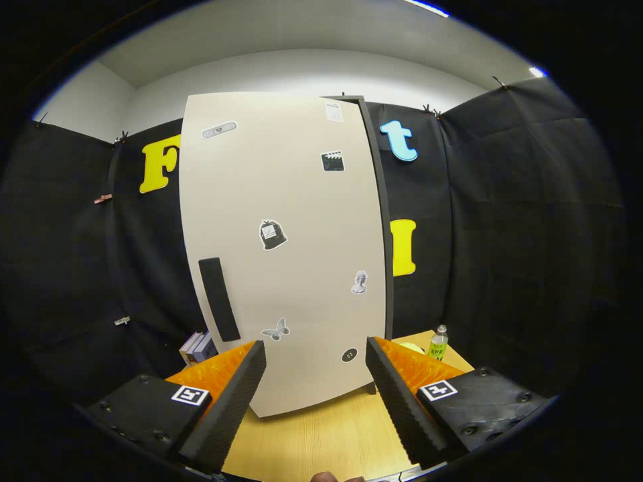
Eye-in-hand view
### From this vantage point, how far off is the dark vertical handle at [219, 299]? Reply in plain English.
The estimated depth of the dark vertical handle at [219, 299] from the camera is 26.0 centimeters.

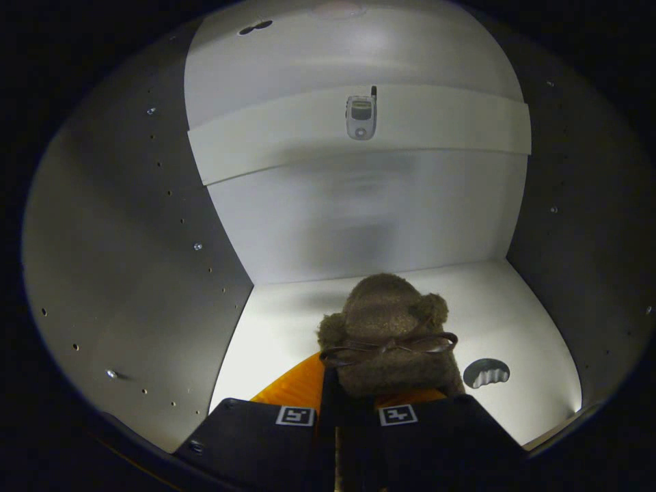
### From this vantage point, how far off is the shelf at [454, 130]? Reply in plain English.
The estimated depth of the shelf at [454, 130] from the camera is 15.3 centimeters.

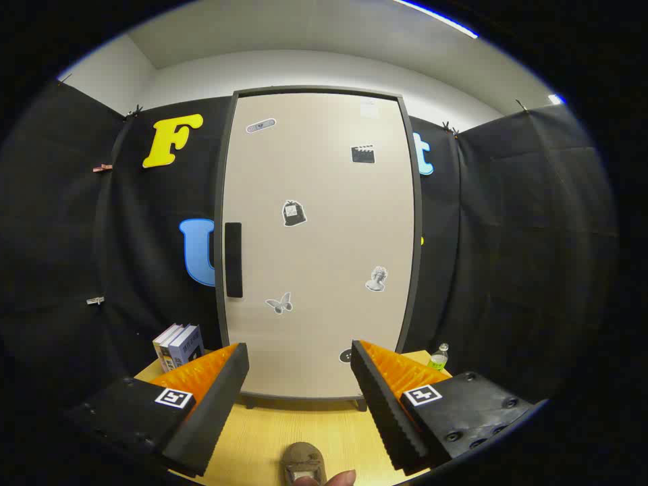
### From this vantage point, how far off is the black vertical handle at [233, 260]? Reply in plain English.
The estimated depth of the black vertical handle at [233, 260] from the camera is 34.7 centimeters.

